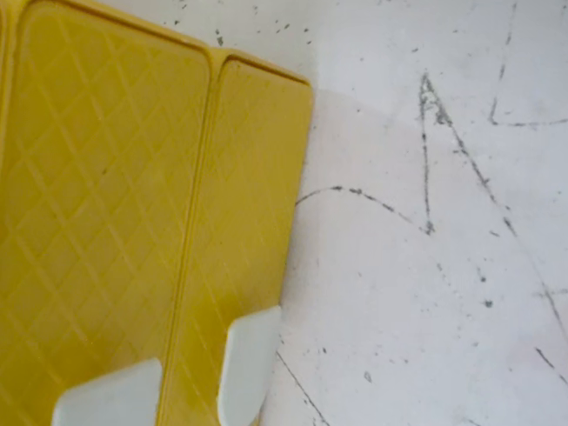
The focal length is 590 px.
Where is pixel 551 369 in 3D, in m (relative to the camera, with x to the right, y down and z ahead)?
(0.075, 0.042, 0.211)

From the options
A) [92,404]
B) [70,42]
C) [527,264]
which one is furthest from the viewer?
[527,264]

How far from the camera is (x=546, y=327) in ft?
0.691

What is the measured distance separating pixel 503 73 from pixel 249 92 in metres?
0.084

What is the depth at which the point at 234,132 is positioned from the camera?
0.177 metres

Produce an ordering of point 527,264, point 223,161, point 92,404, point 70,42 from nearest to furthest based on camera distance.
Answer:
point 70,42 → point 92,404 → point 223,161 → point 527,264

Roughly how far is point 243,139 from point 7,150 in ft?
0.308

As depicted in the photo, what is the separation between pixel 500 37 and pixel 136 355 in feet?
0.486

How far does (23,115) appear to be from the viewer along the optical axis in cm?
9.9

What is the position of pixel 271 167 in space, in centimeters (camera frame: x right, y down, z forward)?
(-0.6, -1.5, 20.8)

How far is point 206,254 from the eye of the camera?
0.176 m

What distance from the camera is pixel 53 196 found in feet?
0.367

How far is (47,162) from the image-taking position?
0.108 metres

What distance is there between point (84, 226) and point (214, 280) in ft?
0.221

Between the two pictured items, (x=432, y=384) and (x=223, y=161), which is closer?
(x=223, y=161)

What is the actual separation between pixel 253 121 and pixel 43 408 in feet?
0.330

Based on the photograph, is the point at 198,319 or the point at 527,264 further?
the point at 527,264

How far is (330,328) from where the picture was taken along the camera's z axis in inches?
9.27

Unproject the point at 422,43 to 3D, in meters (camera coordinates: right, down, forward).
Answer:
(0.045, -0.056, 0.217)

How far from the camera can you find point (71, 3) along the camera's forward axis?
103 mm

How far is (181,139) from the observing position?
0.494 feet

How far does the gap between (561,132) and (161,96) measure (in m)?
0.129

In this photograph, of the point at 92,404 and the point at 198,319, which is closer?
the point at 92,404
